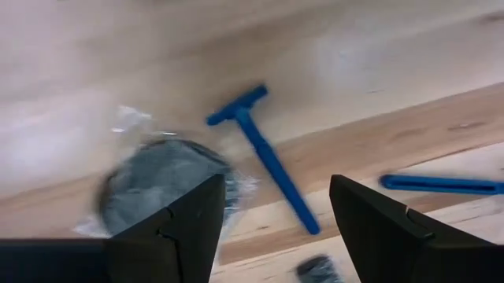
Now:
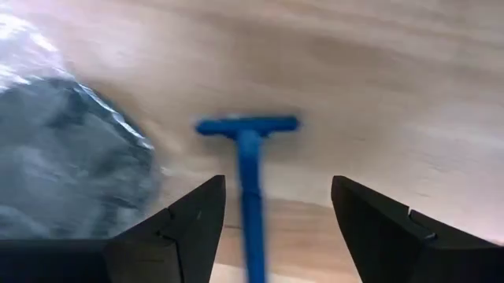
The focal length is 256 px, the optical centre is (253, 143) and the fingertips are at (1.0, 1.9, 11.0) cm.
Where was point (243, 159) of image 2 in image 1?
[245, 128]
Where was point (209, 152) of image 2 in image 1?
[225, 133]
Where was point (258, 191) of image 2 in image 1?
[266, 142]
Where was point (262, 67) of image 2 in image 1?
[226, 64]
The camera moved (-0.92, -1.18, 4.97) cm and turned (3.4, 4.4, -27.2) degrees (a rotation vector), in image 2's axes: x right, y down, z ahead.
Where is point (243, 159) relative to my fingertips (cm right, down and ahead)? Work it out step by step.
Match in image 1: (245, 128)
Lens distortion: small
Without the rotation = (245, 128) rotated by (-3.4, -4.4, 27.2) degrees = (230, 136)
Parallax in y = 136 - 159 = -23 px
Pixels from centre = 136 - 143 = -7 px
Depth = (focal length · move down - pixels from centre · move ahead) / parallax = (256 · (-1.18) - (-7) · 4.97) / (-23) = (-302.08 - (-34.79)) / (-23) = -267.29 / (-23) = 11.6 cm
Right of the camera = (x - centre x) · depth / focal length = (243 - 253) · 11.6 / 256 = -0.5 cm
Down from the camera = (y - centre y) · depth / focal length = (159 - 143) · 11.6 / 256 = 0.7 cm
From the fingertips = (right, down, depth) - fingertips = (-0.5, 0.7, 11.6) - (1.0, 1.9, 11.0) = (-1.5, -1.2, 0.6) cm
Between the fingers? maybe
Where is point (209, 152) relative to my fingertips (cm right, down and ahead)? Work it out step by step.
Match in image 1: (225, 133)
Lens distortion: small
Without the rotation = (225, 133) rotated by (-3.4, -4.4, 27.2) degrees = (210, 131)
Parallax in y = 131 - 152 = -21 px
Pixels from centre = 131 - 143 = -12 px
Depth = (focal length · move down - pixels from centre · move ahead) / parallax = (256 · (-1.18) - (-12) · 4.97) / (-21) = (-302.08 - (-59.64)) / (-21) = -242.44 / (-21) = 11.5 cm
Right of the camera = (x - centre x) · depth / focal length = (209 - 253) · 11.5 / 256 = -2.0 cm
Down from the camera = (y - centre y) · depth / focal length = (152 - 143) · 11.5 / 256 = 0.4 cm
From the fingertips = (right, down, depth) - fingertips = (-2.0, 0.4, 11.5) - (1.0, 1.9, 11.0) = (-3.0, -1.5, 0.5) cm
Between the fingers? maybe
